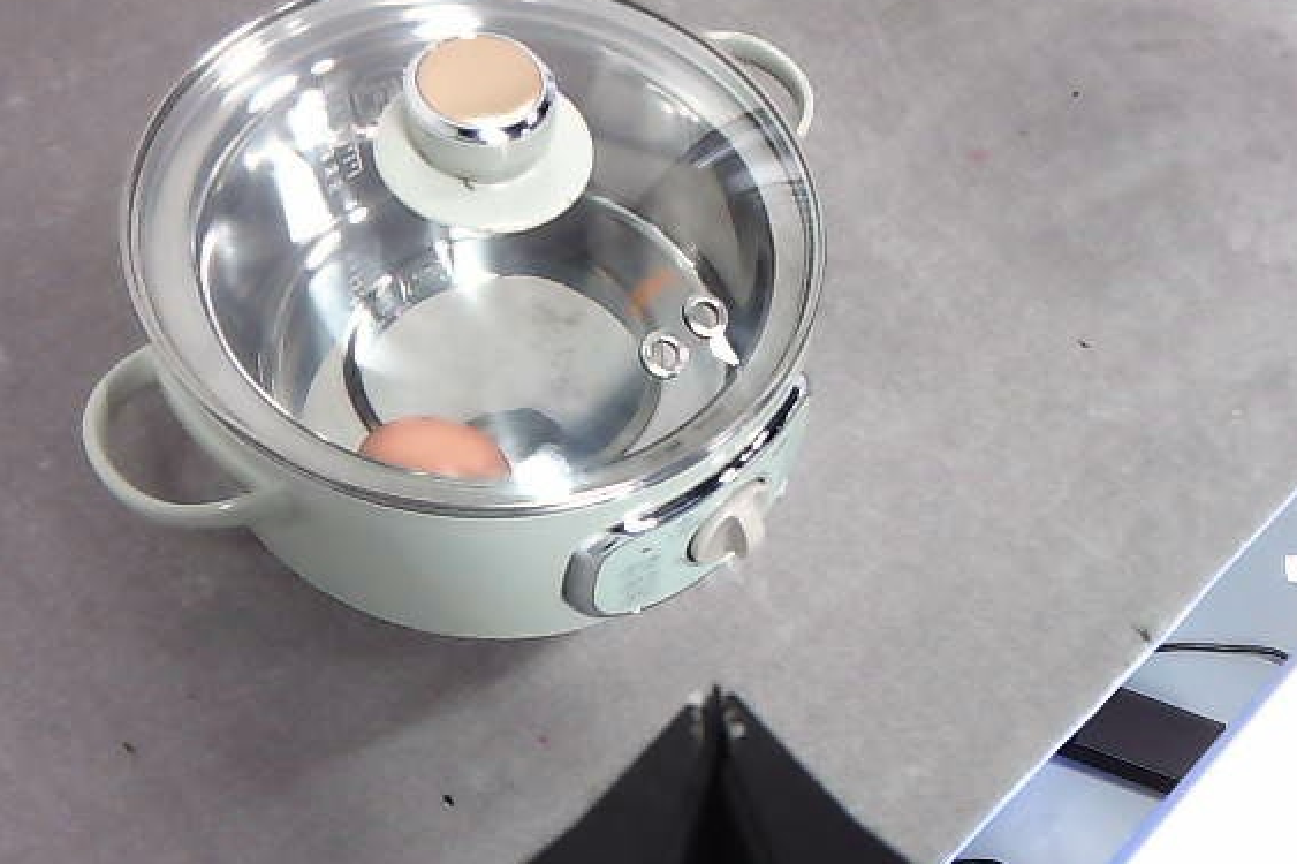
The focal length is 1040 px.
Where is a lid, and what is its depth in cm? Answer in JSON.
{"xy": [475, 231], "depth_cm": 33.9}
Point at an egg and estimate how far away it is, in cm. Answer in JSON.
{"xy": [425, 443], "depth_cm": 38.9}
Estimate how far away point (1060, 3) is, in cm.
68.0
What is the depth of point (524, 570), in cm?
35.9
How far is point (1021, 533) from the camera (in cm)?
50.9
